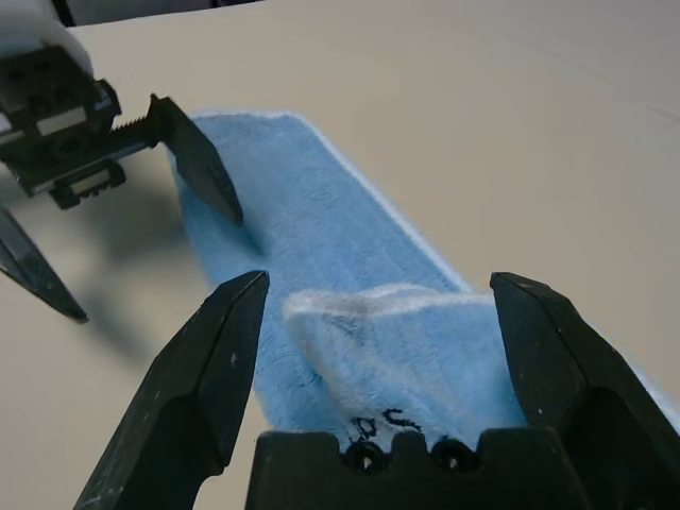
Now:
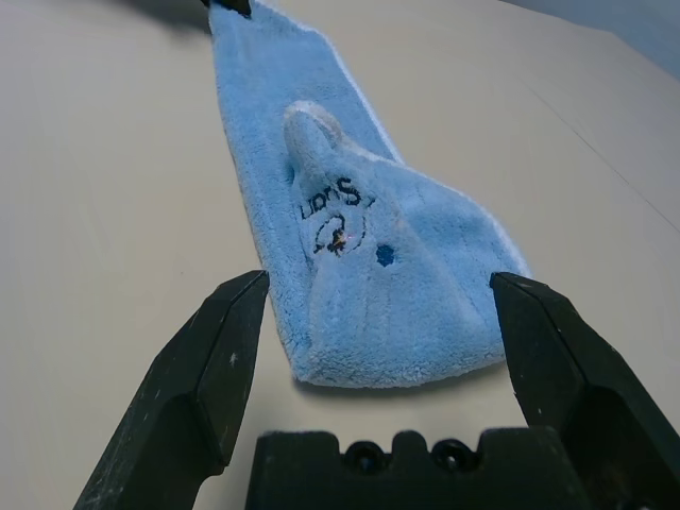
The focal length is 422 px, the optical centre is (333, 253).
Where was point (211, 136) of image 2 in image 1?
hidden
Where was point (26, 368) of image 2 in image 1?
out of view
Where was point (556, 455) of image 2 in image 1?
on the gripper
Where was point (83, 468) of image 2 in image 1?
out of view
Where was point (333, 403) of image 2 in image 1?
out of view
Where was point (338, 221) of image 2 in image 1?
hidden
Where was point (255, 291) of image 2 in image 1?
on the gripper
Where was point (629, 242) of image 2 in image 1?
out of view
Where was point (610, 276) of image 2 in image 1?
out of view
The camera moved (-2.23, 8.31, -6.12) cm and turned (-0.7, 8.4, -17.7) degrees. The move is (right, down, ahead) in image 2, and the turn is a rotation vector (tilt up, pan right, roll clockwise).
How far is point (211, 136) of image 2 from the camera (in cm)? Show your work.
Match in image 1: hidden, so can't triangulate
Depth by eye: about 24.7 cm
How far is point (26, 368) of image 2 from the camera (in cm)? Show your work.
Match in image 1: out of view, so can't triangulate
Depth by eye: about 13.8 cm
